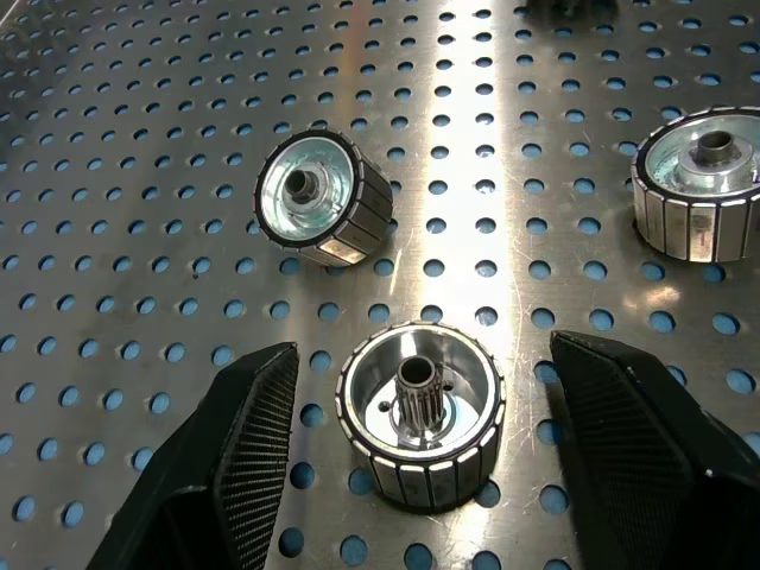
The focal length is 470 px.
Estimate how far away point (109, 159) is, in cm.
18.7
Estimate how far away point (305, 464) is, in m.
0.119
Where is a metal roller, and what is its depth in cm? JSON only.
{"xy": [695, 169], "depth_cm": 11.5}
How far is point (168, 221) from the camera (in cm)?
16.6
